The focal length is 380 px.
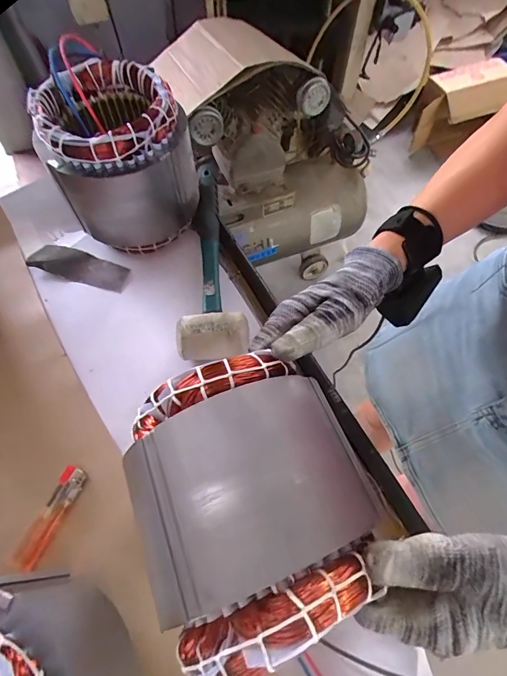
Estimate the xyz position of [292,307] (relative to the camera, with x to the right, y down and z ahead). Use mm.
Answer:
(31, -25, 295)

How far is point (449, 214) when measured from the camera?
1.044ft

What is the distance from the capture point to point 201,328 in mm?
377

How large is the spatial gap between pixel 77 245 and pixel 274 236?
2.540 ft

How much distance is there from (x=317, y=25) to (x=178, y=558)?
5.465ft

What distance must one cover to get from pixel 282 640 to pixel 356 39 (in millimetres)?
1570

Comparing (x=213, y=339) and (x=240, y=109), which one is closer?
(x=213, y=339)

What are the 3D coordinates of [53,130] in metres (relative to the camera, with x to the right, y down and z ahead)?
(-0.179, -0.186, 0.336)

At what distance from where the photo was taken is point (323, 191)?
1231 millimetres

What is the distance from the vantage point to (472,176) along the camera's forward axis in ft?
1.013

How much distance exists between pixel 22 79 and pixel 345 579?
54.53 inches

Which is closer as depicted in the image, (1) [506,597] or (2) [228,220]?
(1) [506,597]

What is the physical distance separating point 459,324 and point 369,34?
130.8 centimetres

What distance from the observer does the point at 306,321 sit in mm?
281

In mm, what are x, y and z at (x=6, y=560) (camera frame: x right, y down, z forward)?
(-204, 183, 324)

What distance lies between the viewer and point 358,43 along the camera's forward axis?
1236 millimetres

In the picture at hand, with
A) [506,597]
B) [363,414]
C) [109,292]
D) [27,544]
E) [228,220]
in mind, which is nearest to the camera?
[506,597]

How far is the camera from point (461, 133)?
72.98 inches

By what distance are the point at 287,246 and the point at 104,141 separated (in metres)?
0.923

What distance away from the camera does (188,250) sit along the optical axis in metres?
0.486

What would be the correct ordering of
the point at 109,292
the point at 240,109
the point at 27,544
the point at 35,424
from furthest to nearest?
the point at 240,109, the point at 109,292, the point at 35,424, the point at 27,544

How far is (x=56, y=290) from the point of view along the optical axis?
0.452 meters
